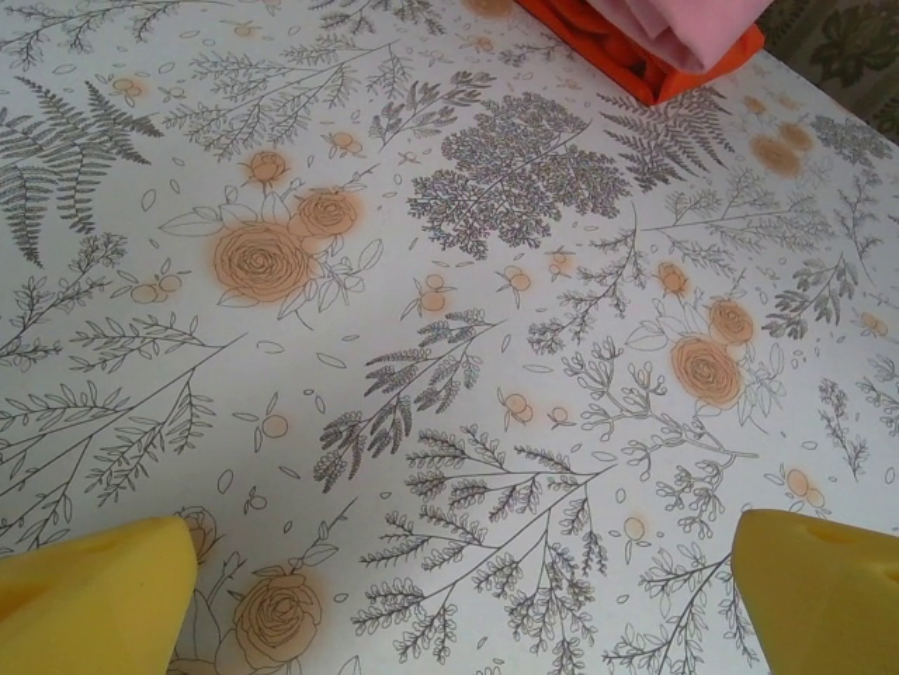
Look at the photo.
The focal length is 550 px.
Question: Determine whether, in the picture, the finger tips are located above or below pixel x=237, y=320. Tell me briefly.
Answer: In the picture, the finger tips are below pixel x=237, y=320.

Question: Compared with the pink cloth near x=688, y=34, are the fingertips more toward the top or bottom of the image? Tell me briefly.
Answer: The fingertips are nearer the bottom of the image than the pink cloth near x=688, y=34.

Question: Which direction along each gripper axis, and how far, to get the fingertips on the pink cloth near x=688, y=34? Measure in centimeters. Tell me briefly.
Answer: Shift 13.0 centimeters right, 9.3 centimeters up and 28.2 centimeters forward.

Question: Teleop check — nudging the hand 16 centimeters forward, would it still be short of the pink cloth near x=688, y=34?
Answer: Yes.

